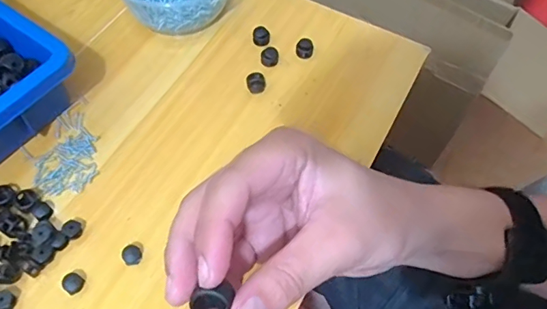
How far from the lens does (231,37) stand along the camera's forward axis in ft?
1.586

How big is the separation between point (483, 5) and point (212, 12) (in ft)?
2.256

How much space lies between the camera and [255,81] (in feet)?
1.442

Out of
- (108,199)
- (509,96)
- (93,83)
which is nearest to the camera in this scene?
(108,199)

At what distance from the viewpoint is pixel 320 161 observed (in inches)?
8.87

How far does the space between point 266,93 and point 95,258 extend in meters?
0.204

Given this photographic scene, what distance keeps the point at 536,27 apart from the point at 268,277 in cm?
94.4

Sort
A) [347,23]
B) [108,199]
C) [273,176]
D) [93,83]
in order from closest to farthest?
[273,176]
[108,199]
[93,83]
[347,23]

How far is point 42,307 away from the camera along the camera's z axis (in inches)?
13.41

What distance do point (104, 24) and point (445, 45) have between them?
1.742ft

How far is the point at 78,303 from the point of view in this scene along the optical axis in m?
0.342

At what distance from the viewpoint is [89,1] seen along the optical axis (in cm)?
50.6

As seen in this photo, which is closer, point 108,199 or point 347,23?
point 108,199

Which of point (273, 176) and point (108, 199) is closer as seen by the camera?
point (273, 176)

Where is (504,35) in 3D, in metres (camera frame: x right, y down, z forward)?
(0.340, -0.175, 0.706)

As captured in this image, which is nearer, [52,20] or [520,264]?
[520,264]

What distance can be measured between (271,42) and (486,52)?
42.1 cm

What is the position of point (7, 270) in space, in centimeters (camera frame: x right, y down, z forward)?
(-18.8, 8.2, 33.9)

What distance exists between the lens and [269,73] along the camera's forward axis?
0.458 m

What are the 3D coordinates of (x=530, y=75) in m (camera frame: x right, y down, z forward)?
(0.562, -0.172, 1.048)

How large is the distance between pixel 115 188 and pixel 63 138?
0.233ft

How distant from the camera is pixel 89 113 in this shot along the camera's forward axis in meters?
0.432

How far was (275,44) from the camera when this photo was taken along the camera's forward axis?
48.0 cm
